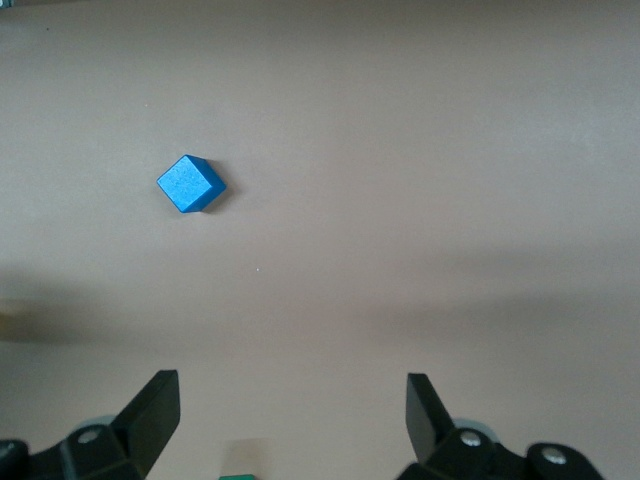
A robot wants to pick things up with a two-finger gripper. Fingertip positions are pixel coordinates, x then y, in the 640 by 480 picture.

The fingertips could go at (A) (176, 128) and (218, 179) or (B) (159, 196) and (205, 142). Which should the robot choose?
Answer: B

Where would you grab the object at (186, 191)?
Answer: [[170, 204], [216, 159]]

